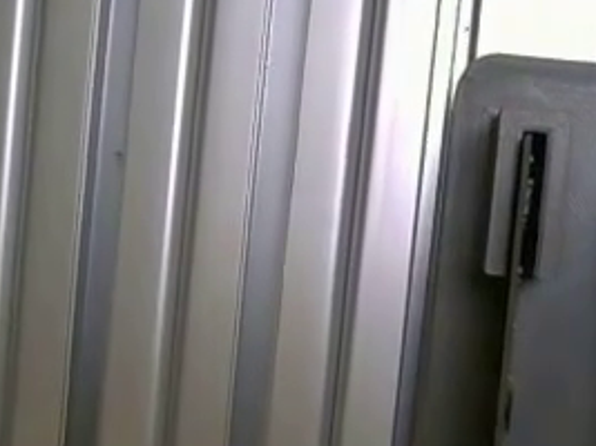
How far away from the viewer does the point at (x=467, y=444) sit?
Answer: 0.202 m
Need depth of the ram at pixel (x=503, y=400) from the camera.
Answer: 0.191 m
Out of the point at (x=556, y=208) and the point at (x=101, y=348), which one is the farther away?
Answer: the point at (x=101, y=348)
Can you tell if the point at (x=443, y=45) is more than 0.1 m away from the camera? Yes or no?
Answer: yes
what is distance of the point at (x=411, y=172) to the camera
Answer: 0.211 m
